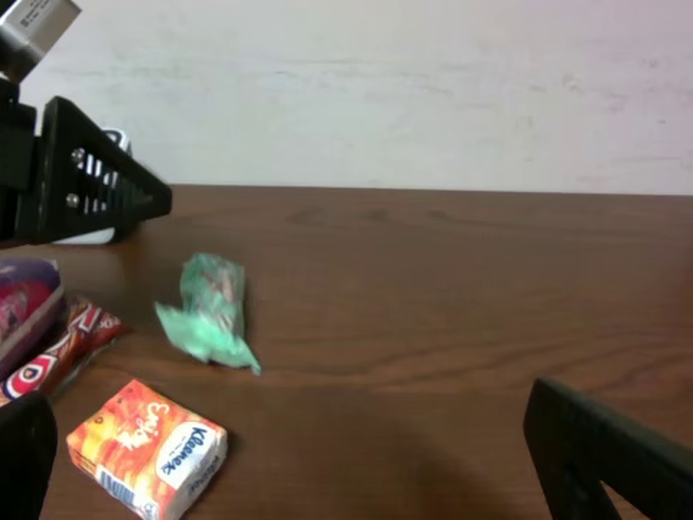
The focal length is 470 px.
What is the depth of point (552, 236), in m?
0.505
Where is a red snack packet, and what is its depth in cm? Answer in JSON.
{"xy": [93, 325], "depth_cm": 32.9}
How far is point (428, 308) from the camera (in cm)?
39.3
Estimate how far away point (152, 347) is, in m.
0.351
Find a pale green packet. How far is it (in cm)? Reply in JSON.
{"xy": [202, 327], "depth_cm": 31.5}
